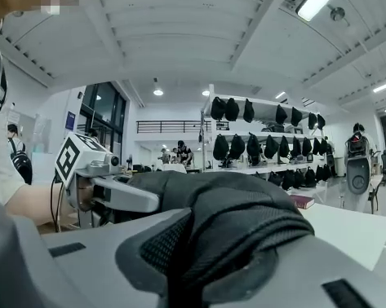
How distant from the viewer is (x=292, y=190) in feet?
4.127

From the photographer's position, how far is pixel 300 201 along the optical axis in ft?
2.126

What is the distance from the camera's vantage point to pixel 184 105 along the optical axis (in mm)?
6852

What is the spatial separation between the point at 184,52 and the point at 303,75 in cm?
253.4

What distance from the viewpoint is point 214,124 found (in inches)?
47.84

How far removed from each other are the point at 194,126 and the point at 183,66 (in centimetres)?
508.2

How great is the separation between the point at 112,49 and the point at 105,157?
204.7 cm

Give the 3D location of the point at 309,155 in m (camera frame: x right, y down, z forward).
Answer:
(1.907, 0.038, 1.535)

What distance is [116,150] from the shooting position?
5.404m

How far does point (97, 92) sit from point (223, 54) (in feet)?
14.936

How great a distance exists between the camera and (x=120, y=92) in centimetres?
517.6

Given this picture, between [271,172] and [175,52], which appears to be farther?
[175,52]

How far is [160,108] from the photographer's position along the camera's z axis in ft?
22.448

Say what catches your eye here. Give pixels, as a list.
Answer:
- backpack [237,245]

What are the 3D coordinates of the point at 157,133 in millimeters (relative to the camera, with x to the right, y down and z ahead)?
(-2016, -1179, 6920)

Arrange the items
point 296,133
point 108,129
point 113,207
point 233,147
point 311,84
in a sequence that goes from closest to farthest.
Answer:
point 113,207 → point 233,147 → point 296,133 → point 311,84 → point 108,129

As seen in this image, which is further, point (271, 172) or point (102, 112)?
point (102, 112)

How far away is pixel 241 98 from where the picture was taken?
1.267 meters
